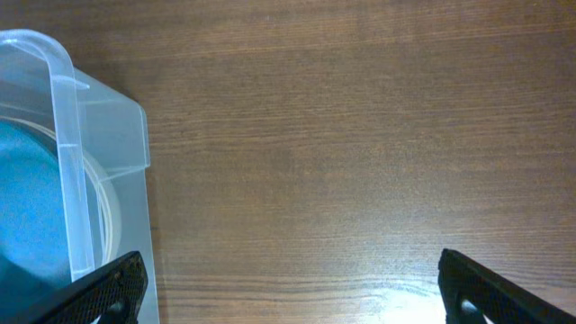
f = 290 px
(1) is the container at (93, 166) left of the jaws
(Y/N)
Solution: Y
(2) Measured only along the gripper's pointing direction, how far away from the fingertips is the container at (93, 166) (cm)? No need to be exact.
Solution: roughly 11 cm
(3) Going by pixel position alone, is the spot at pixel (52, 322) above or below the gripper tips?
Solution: below
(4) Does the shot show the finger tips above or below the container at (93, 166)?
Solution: below
